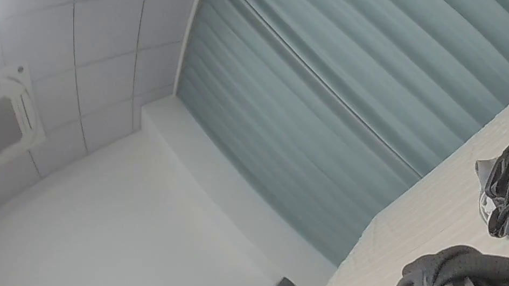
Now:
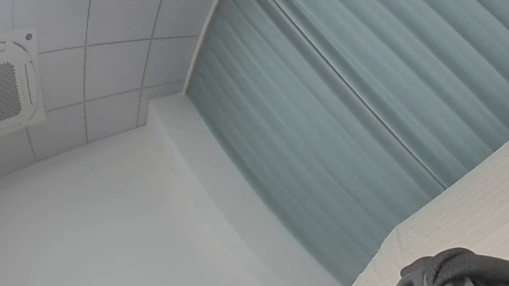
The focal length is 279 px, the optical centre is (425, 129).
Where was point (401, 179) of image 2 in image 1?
[381, 169]
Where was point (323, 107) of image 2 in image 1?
[305, 105]
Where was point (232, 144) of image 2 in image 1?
[224, 141]
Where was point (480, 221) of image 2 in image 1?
[429, 223]
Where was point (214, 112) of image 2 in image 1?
[204, 112]
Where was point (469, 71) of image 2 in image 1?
[437, 67]
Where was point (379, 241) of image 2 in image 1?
[367, 226]
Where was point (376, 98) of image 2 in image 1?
[352, 95]
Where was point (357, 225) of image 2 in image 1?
[345, 212]
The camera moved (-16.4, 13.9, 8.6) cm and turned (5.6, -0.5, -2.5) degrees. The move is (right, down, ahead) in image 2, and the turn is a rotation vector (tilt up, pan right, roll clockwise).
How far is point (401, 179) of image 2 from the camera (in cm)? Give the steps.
Match in image 1: (381, 169)
Lens distortion: small
Without the rotation = (381, 169) rotated by (-5.6, 0.5, 2.5) degrees = (380, 195)
Disparity in x = 380 - 401 = -21 px
Pixels from centre = 380 - 425 = -45 px
Depth = (focal length * move right - pixels from centre * move ahead) / disparity = (279 * (-16.4) - (-45) * 8.6) / (-21) = (-4575.6 - (-387)) / (-21) = -4188.6 / (-21) = 199.5 cm
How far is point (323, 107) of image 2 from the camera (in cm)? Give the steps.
Match in image 1: (305, 105)
Lens distortion: too large to triangulate
Depth: about 204.3 cm
